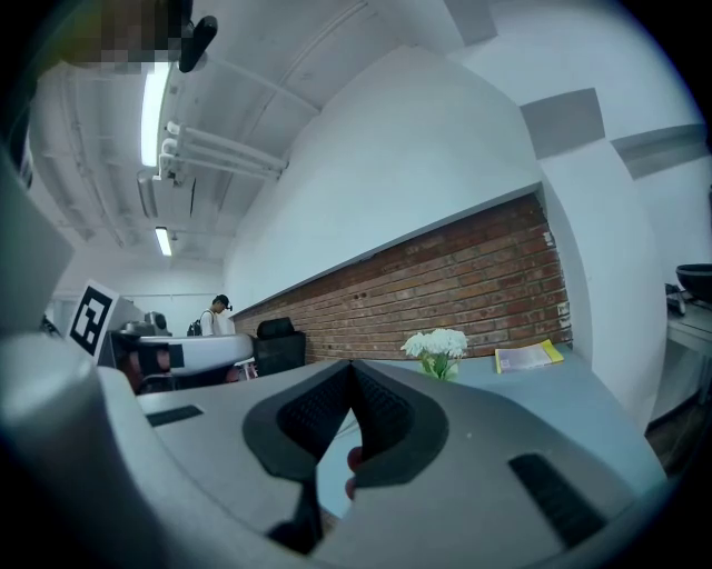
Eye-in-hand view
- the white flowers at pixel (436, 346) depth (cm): 33.5
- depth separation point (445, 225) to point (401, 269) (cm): 16.8
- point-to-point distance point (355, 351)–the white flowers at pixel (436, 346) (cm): 92.5
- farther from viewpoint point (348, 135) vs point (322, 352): point (322, 352)
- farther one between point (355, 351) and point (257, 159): point (257, 159)
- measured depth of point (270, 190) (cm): 191.5
